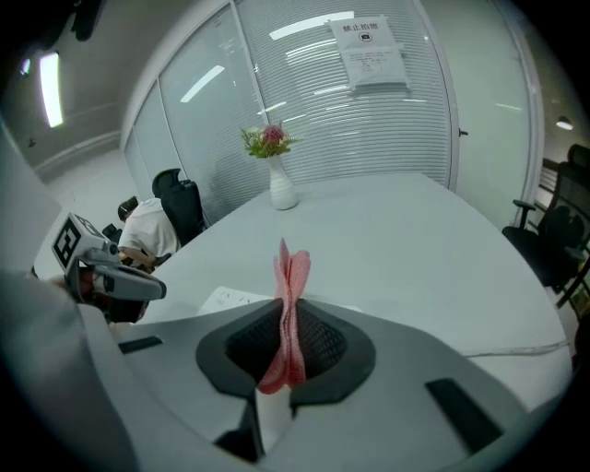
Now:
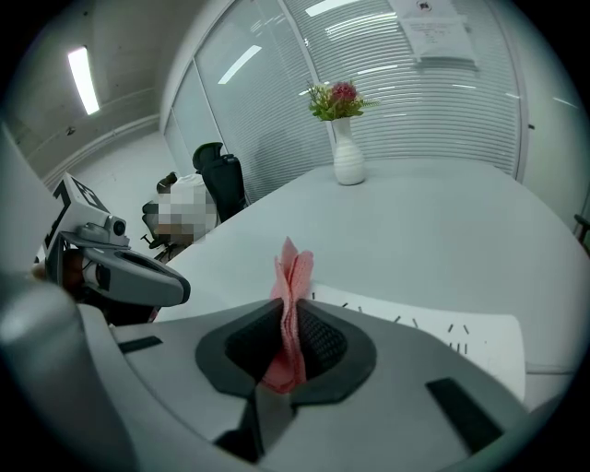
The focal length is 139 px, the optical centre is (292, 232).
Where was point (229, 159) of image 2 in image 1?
[186, 184]
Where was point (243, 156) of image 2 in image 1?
[201, 176]
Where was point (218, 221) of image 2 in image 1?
[179, 244]
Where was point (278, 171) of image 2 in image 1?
[235, 192]
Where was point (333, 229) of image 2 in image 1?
[259, 250]
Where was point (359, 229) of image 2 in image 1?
[277, 248]
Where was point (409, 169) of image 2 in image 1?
[339, 189]
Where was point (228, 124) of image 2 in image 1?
[186, 144]
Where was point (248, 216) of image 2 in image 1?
[202, 241]
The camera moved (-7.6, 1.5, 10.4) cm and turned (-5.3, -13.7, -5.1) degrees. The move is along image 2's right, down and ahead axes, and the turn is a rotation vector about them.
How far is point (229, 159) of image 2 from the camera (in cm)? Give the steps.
Match in image 1: (186, 184)
Lens distortion: too large to triangulate
Depth ≈ 90.5 cm
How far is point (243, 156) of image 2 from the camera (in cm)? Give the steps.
Match in image 1: (201, 176)
Lens distortion: too large to triangulate
Depth ≈ 123.2 cm
